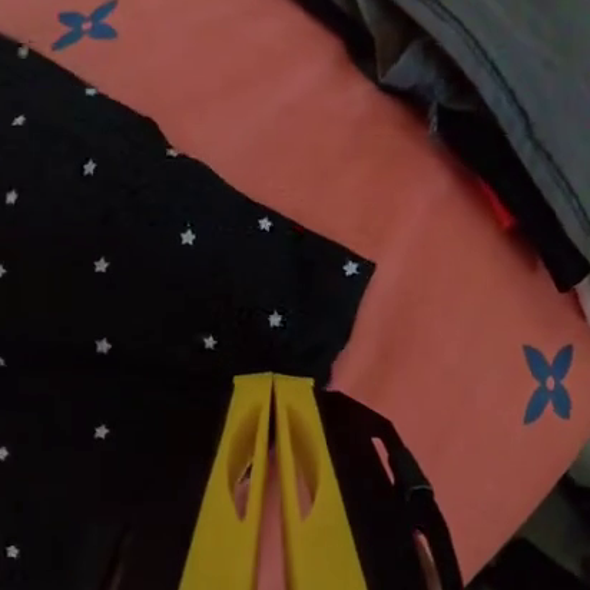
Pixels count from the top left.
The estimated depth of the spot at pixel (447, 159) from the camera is 21.9 cm.
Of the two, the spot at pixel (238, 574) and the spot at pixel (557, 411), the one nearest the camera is the spot at pixel (238, 574).
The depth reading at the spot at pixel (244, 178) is 19.7 cm.
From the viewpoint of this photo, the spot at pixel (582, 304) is 20.7 cm away.
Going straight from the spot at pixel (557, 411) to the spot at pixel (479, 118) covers 16.5 cm.
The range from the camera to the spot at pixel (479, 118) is 18.8 cm.
